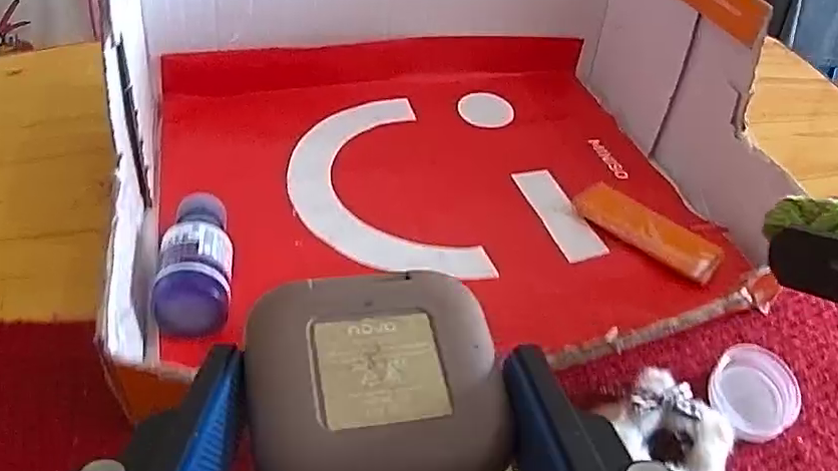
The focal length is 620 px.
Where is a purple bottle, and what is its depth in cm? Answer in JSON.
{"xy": [194, 266], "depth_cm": 20.7}
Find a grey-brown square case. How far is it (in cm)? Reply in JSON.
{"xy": [380, 406], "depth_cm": 10.5}
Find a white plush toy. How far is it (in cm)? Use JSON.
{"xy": [671, 426], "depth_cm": 19.1}
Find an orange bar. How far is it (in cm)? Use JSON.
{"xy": [651, 232], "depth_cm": 26.4}
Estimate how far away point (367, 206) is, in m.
0.28
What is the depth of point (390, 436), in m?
0.10
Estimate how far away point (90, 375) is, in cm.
20.4
